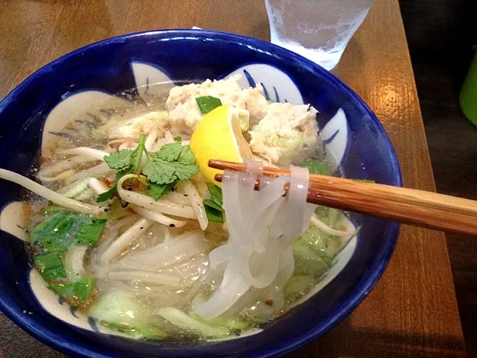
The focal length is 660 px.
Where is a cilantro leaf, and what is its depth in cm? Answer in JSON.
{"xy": [170, 165], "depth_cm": 32.7}
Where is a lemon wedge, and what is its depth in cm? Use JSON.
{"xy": [219, 140], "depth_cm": 32.5}
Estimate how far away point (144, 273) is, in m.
0.327
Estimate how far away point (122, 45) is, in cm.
37.6
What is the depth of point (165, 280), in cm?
32.6
